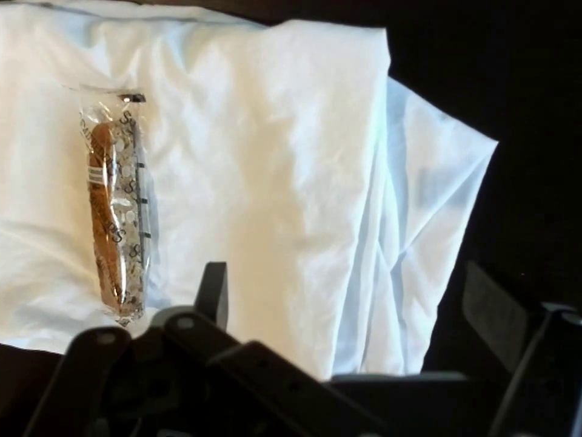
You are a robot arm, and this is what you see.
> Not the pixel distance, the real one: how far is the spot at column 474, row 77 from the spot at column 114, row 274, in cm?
24.7 cm
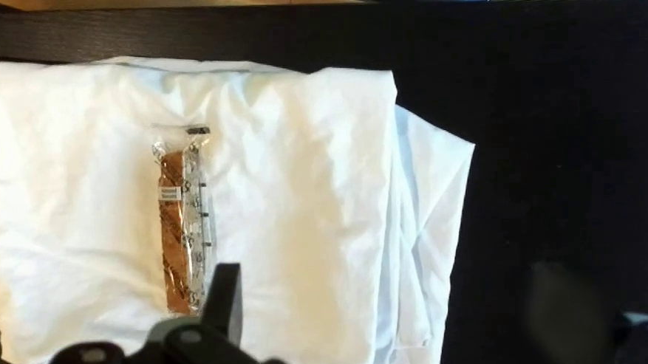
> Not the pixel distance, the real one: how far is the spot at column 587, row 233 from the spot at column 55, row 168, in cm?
42.5 cm
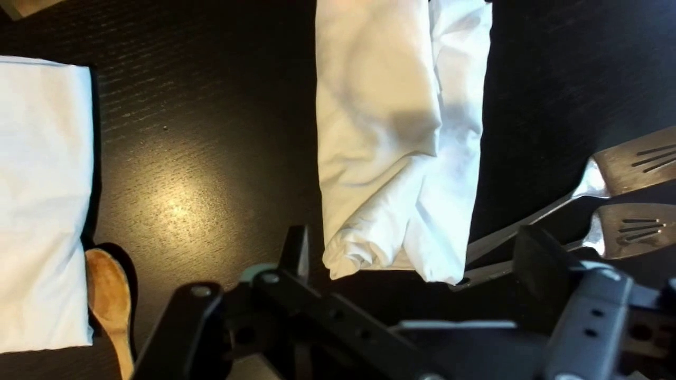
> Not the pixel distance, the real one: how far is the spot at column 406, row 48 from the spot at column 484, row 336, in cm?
31.8 cm
